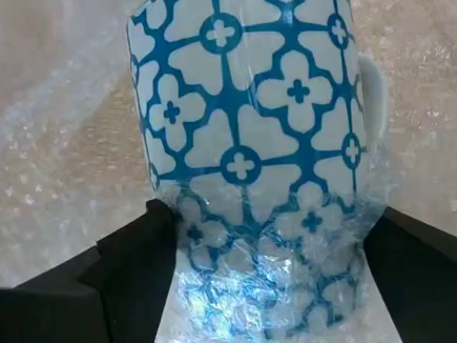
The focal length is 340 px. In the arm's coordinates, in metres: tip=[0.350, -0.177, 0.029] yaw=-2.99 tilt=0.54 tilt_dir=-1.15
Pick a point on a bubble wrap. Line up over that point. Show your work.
Bubble wrap: at (24, 175)
Where the gripper would land: (270, 216)
Error right in the picture: about -0.116 m
Error up in the picture: about 0.019 m
Picture right, in the arm's axes = (cos(yaw), sin(yaw)) = (cos(-2.99), sin(-2.99)) = (-0.989, -0.151)
Picture up, in the arm's axes = (-sin(yaw), cos(yaw)) = (0.151, -0.989)
Move = error right * picture right + error up * picture up = -0.116 * (-0.989, -0.151) + 0.019 * (0.151, -0.989) = (0.118, -0.001) m
New position = tip + move = (0.350, -0.177) + (0.118, -0.001) = (0.468, -0.178) m
Distance to move = sqrt(0.118^2 + (-0.001)^2) = 0.118 m
Lined up before the move (within 0.02 m)? 0.118 >= 0.02, so no
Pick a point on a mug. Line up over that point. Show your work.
Mug: at (263, 126)
Where the gripper would land: (270, 216)
Error right in the picture: about 0.001 m
Error up in the picture: about 0.024 m
Picture right, in the arm's axes = (cos(yaw), sin(yaw)) = (cos(-2.99), sin(-2.99)) = (-0.989, -0.151)
Picture up, in the arm's axes = (-sin(yaw), cos(yaw)) = (0.151, -0.989)
Move = error right * picture right + error up * picture up = 0.001 * (-0.989, -0.151) + 0.024 * (0.151, -0.989) = (0.003, -0.024) m
New position = tip + move = (0.350, -0.177) + (0.003, -0.024) = (0.353, -0.201) m
Distance to move = sqrt(0.003^2 + (-0.024)^2) = 0.024 m
Lined up before the move (within 0.02 m)? 0.024 >= 0.02, so no
